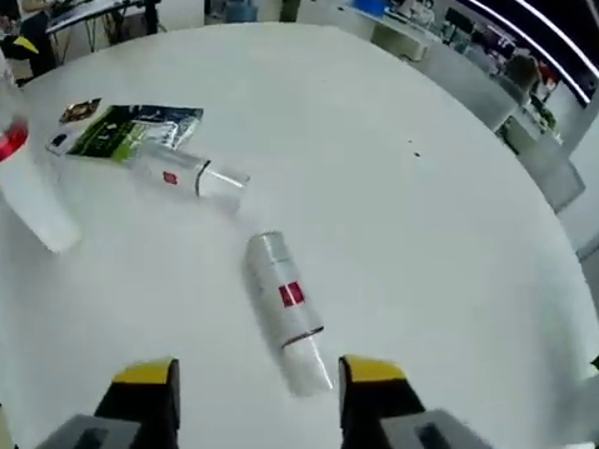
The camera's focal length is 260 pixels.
the red label located at 291,293 depth from viewpoint:
170mm
which farther point 209,219 vs point 380,240:
point 380,240
foreground pick, point 325,101 vs point 433,300:
point 433,300
